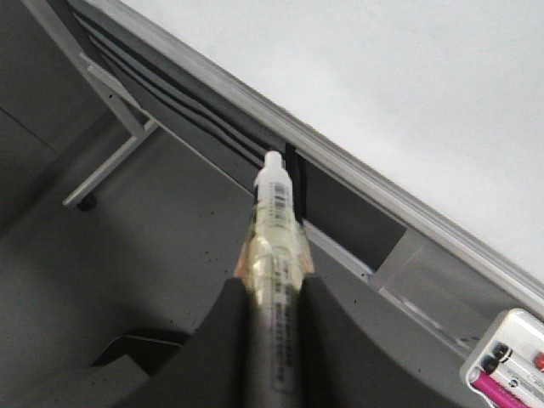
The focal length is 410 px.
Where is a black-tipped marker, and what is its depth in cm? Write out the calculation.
Location: (508, 382)
Opposite edges: (507, 390), (520, 374)
Apparent span = sqrt((520 - 507)^2 + (390 - 374)^2) = 21 px
True span: about 1.8 cm
Distance = focal length * true span / apparent span = 410 * 1.8 / 21 = 35.1 cm
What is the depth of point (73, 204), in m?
1.205
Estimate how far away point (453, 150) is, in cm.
24.3
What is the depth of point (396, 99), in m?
0.251
